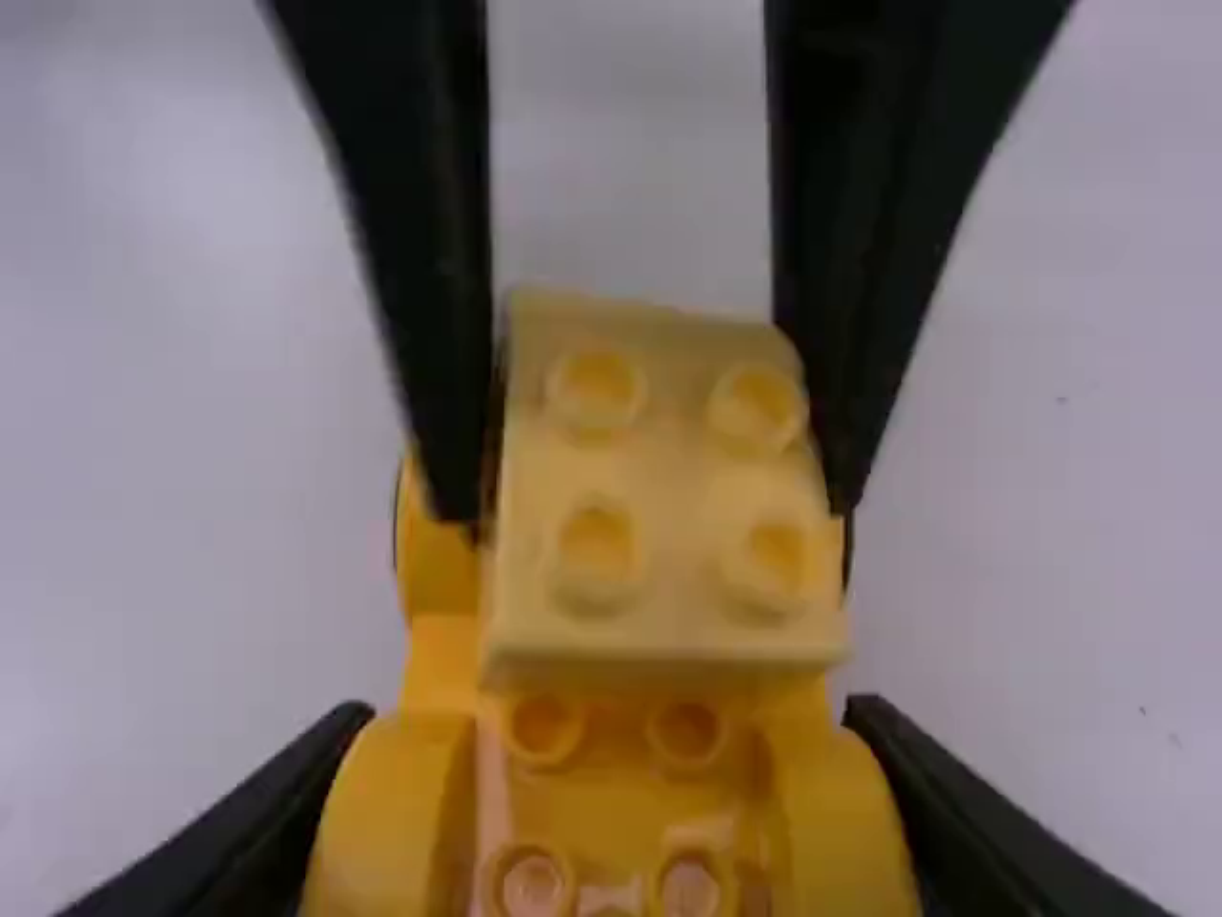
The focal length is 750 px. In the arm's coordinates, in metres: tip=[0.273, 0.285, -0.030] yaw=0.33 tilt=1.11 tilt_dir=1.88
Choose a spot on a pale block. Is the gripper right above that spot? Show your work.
Pale block: at (661, 486)
Spot straight below the gripper: (618, 742)
Gap right in the picture ≈ 0.004 m
Gap up in the picture ≈ 0.015 m
Picture right, in the arm's axes = (cos(yaw), sin(yaw)) = (cos(0.33), sin(0.33)) = (0.946, 0.324)
Picture up, in the arm's axes = (-sin(yaw), cos(yaw)) = (-0.324, 0.946)
Move = gap right × picture right + gap up × picture up = 0.004 × (0.946, 0.324) + 0.015 × (-0.324, 0.946) = (-0.001, 0.015) m
Target = tip + move = (0.273, 0.285) + (-0.001, 0.015) = (0.272, 0.300) m
Length of the move = √((-0.001)² + 0.015²) = 0.015 m
Lined up (within 0.02 m)? 0.015 < 0.02, so yes
